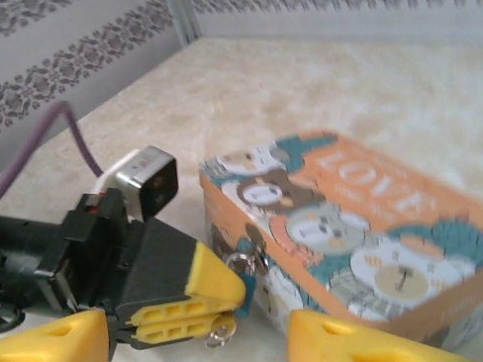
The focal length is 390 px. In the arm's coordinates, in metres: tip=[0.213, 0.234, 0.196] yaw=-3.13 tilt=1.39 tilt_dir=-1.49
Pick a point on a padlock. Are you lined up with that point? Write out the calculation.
Padlock: pixel (250, 287)
Spot straight below the gripper: below the image
Error right in the image: about -0.004 m
Error up in the image: about 0.092 m
Image right, in the arm's axes = (cos(yaw), sin(yaw)) = (cos(-3.13), sin(-3.13)) = (-1.000, -0.012)
Image up, in the arm's axes = (-sin(yaw), cos(yaw)) = (0.012, -1.000)
Move = error right * image right + error up * image up = -0.004 * (-1.000, -0.012) + 0.092 * (0.012, -1.000) = (0.005, -0.092) m
Target = tip + move = (0.213, 0.234) + (0.005, -0.092) = (0.218, 0.142) m
Distance to move = sqrt(0.005^2 + (-0.092)^2) = 0.092 m
Lined up (within 0.02 m)? 0.092 >= 0.02, so no
